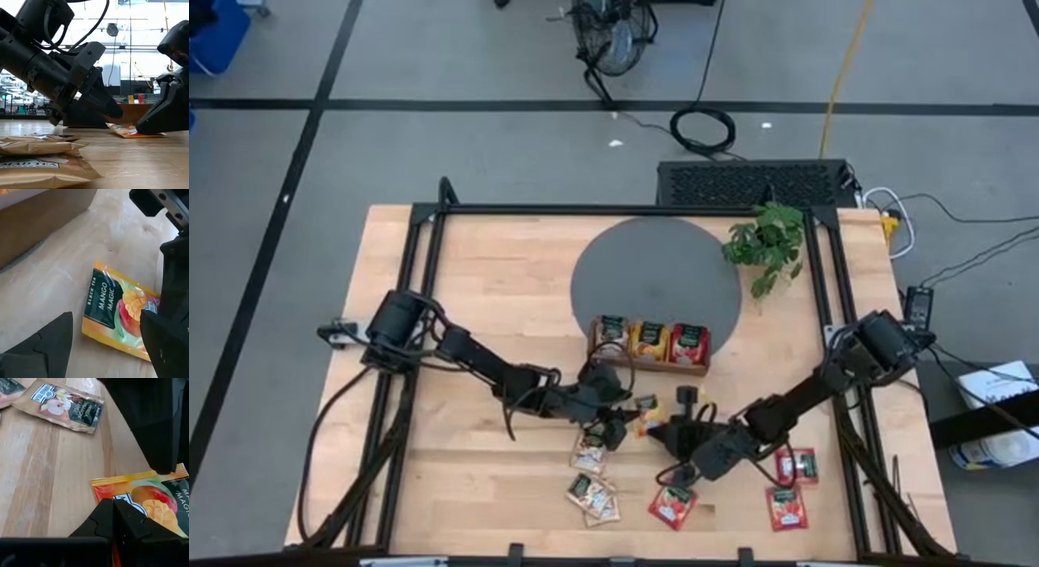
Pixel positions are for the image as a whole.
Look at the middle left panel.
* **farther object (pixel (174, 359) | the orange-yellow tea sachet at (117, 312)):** the orange-yellow tea sachet at (117, 312)
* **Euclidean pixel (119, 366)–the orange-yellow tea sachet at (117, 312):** 4 centimeters
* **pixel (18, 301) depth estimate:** 11 centimeters
